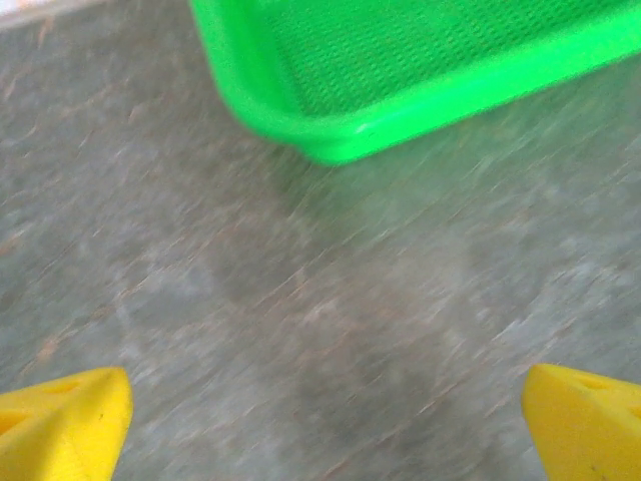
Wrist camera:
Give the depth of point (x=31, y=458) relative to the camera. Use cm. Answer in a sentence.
From where the picture was taken, point (x=31, y=458) is about 6.4 centimeters away.
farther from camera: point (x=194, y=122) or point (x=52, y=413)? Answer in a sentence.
In this photo, of point (x=194, y=122) and point (x=52, y=413), the more distant one is point (x=194, y=122).
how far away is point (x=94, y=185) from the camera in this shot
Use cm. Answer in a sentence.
The camera sees point (x=94, y=185) at a depth of 32.9 centimeters.
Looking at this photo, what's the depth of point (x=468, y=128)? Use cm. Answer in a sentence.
The depth of point (x=468, y=128) is 30.8 centimeters.
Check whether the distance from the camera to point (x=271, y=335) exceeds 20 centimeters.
yes
